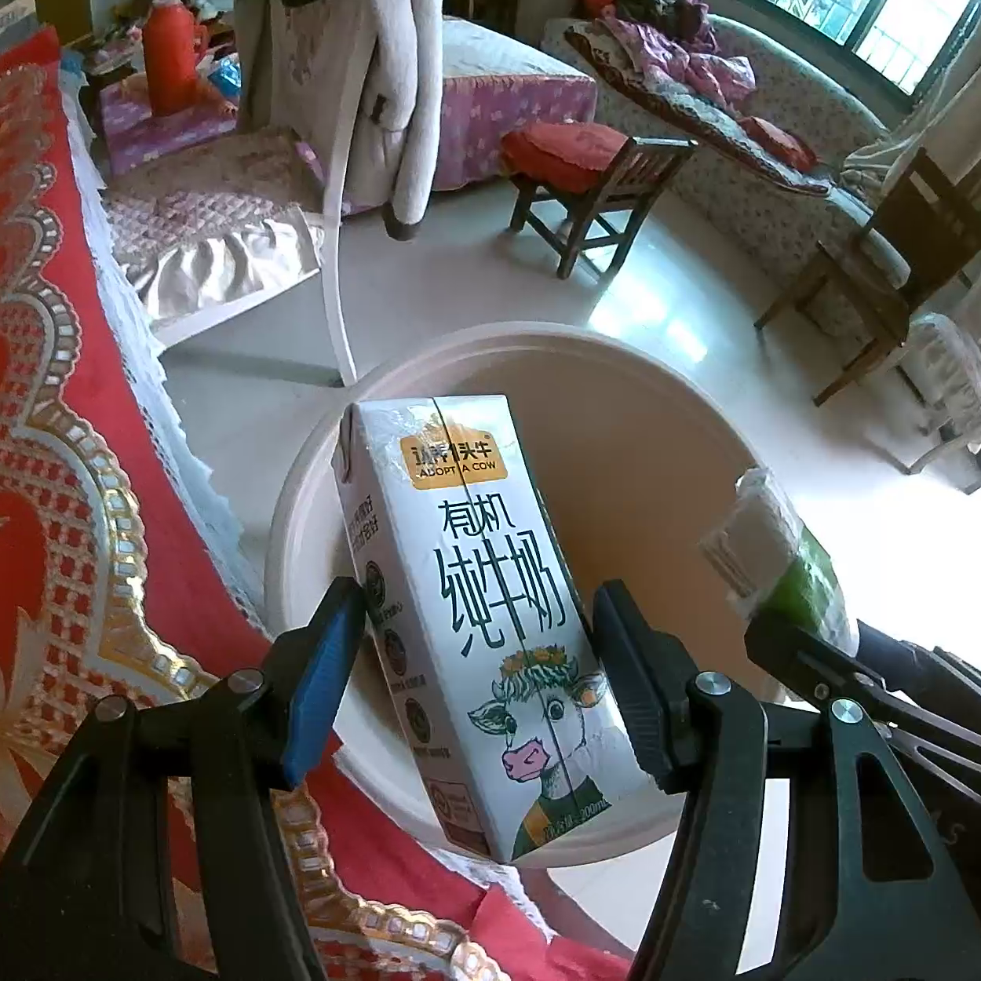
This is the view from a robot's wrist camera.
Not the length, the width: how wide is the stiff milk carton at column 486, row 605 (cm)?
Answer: Around 4.9 centimeters, I'd say.
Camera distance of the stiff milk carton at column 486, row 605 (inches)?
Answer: 4.1 inches or so.
